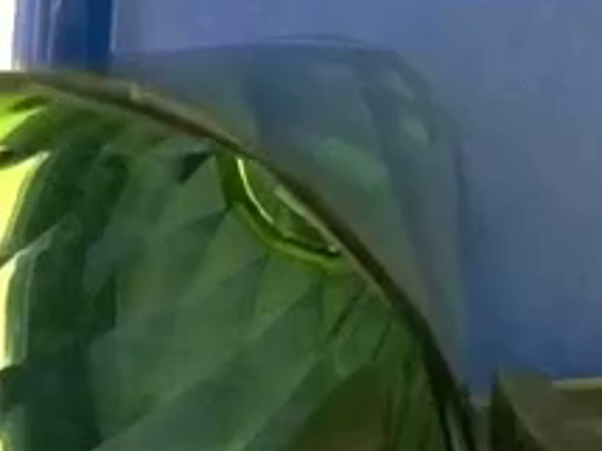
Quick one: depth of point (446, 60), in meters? 0.249
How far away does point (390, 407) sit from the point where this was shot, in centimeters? 9.2
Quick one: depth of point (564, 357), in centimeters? 22.9
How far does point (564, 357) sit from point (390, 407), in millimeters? 149
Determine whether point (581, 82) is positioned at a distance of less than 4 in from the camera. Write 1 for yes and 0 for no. 0
